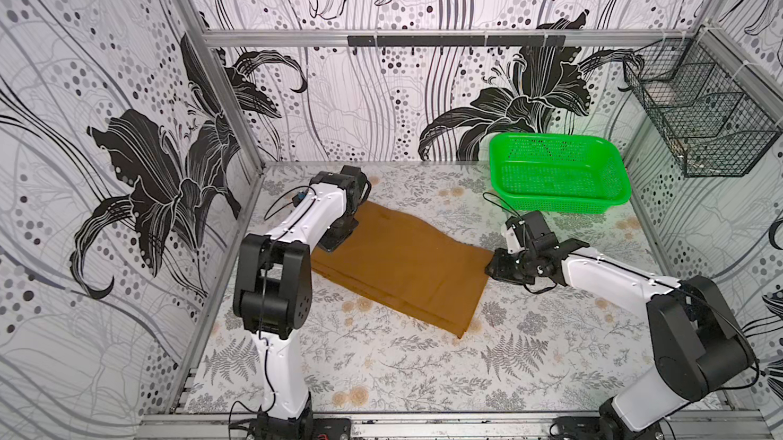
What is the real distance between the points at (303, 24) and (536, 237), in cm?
73.0
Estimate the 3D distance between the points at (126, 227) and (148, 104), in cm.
24.7
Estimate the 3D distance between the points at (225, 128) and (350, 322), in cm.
64.9
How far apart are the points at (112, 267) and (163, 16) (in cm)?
52.8
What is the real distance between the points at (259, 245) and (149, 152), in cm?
44.0
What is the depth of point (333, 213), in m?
0.670
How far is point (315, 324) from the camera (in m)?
0.909
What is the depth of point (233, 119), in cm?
110.4
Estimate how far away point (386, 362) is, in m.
0.853
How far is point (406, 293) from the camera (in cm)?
93.5
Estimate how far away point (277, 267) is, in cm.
52.4
